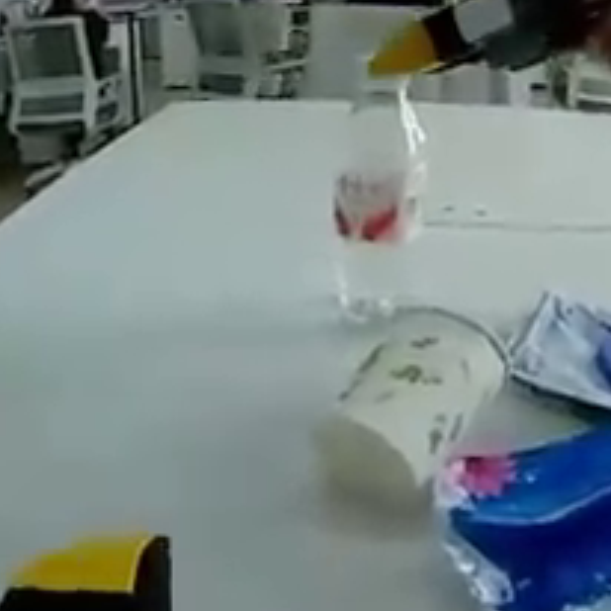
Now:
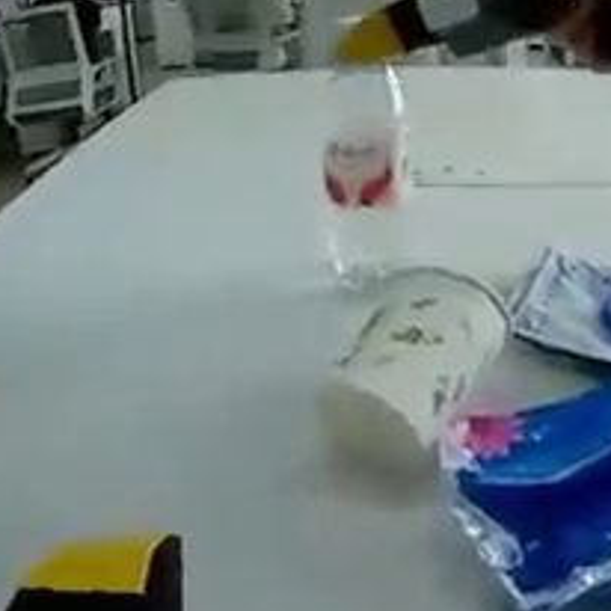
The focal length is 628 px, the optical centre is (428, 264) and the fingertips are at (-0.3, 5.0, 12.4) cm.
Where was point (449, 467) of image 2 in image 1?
[443, 504]
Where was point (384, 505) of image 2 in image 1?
[377, 539]
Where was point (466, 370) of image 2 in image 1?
[463, 410]
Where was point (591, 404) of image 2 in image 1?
[584, 448]
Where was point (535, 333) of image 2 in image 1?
[531, 376]
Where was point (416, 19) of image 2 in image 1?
[452, 28]
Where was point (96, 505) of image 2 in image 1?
[87, 516]
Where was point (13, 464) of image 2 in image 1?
[7, 474]
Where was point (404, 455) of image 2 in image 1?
[399, 491]
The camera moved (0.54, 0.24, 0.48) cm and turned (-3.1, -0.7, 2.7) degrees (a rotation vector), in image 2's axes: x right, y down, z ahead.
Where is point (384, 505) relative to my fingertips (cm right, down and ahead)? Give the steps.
In image 1: (377, 539)
Lens distortion: significant, but it mostly cancels in the depth
With the camera's turn undone = (377, 539) rotated by (3.1, 0.7, -2.7) degrees = (398, 501)
Parallax in x = 398 - 384 = 14 px
Pixels from centre = 398 - 428 = -30 px
Depth = (focal length * move right - pixels from centre * move ahead) / parallax = (628 * 0.54 - (-30) * 0.48) / 14 = (339.12 - (-14.4)) / 14 = 353.52 / 14 = 25.3 cm
Right of the camera ≈ -1.9 cm
Down from the camera ≈ 10.3 cm
Offset = (right, down, depth) - fingertips = (-1.9, 10.3, 25.3) - (-0.3, 5.0, 12.4) = (-1.6, 5.3, 12.9) cm
Would closing now pinch that exact spot? no
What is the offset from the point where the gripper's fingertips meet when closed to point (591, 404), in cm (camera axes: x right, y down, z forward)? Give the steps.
In image 1: (584, 448)
Lens distortion: too large to triangulate
Depth by eye ≈ 28.3 cm
Right of the camera ≈ 7.7 cm
Down from the camera ≈ 6.6 cm
Offset = (right, down, depth) - fingertips = (7.7, 6.6, 28.3) - (-0.3, 5.0, 12.4) = (8.0, 1.6, 15.9) cm
Would closing now pinch that exact spot? no
